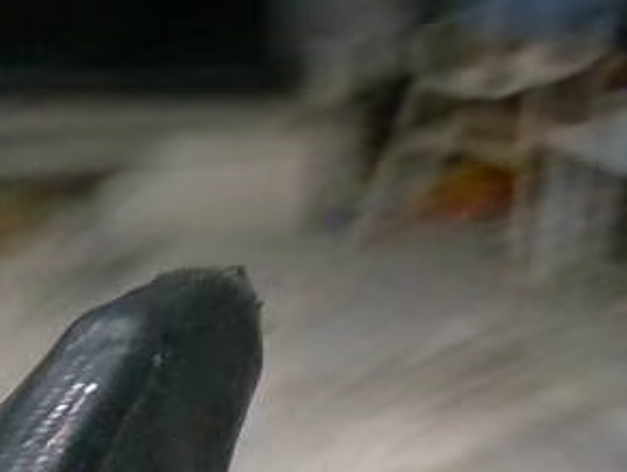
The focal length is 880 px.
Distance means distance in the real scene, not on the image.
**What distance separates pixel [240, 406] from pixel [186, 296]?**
15 mm.

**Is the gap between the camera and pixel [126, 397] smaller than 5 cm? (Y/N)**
N.

